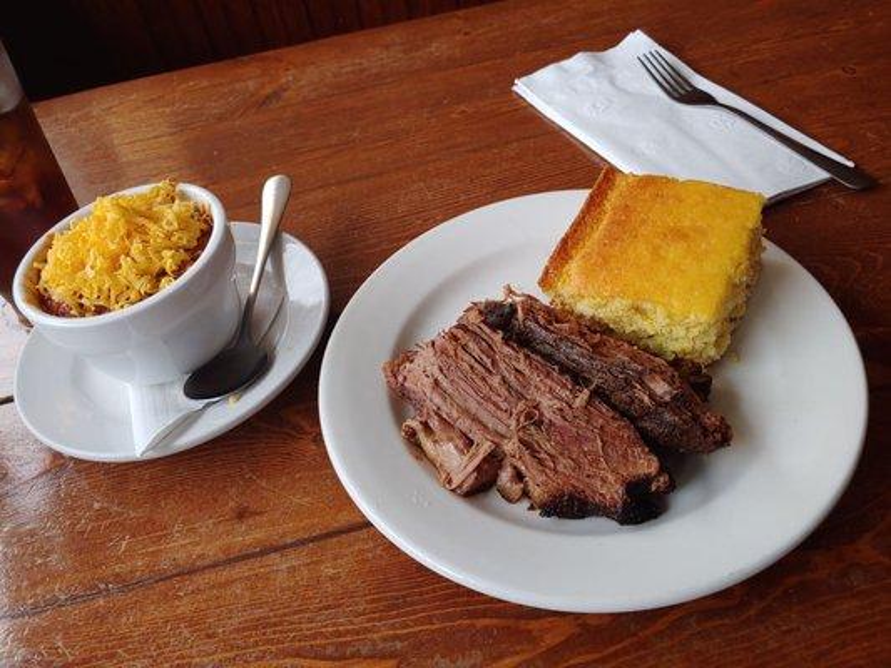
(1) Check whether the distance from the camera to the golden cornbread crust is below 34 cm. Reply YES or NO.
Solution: NO
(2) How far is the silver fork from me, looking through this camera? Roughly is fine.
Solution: ~74 cm
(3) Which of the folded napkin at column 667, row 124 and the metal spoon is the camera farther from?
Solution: the folded napkin
